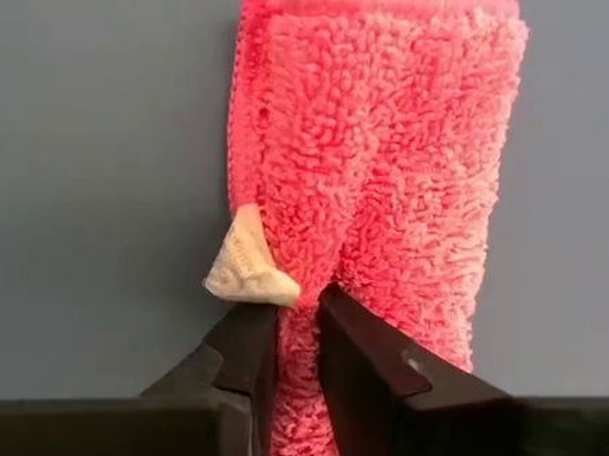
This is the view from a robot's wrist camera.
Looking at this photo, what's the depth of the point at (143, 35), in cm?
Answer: 8.9
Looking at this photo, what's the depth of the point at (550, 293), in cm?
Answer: 14.8
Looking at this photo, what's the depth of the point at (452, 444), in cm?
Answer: 4.8
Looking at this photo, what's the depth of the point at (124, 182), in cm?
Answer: 9.2
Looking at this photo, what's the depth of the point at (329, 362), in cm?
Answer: 9.1
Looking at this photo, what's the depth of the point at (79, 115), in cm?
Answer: 8.6
